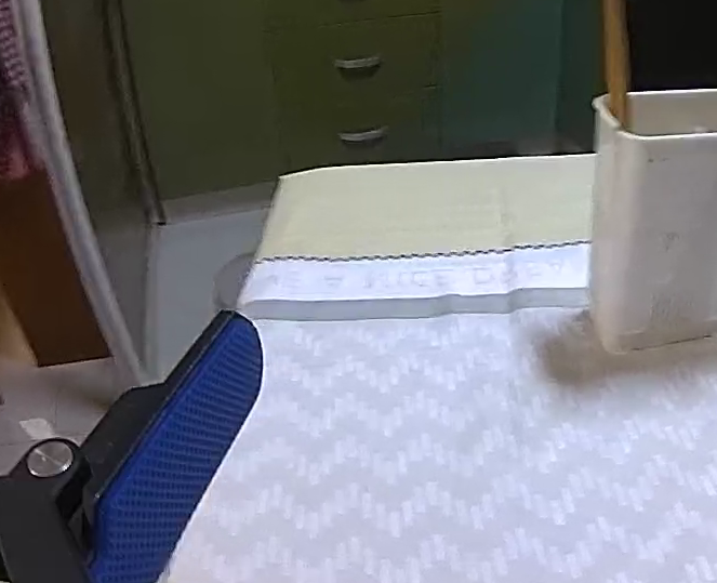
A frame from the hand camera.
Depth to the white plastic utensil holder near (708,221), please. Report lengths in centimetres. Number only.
34.1
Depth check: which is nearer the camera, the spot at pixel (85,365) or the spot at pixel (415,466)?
spot at pixel (415,466)
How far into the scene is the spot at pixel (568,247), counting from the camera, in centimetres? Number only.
50.7
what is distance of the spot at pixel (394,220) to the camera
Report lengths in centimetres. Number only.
56.6
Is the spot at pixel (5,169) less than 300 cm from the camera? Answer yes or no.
yes
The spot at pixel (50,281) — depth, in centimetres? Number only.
137.0
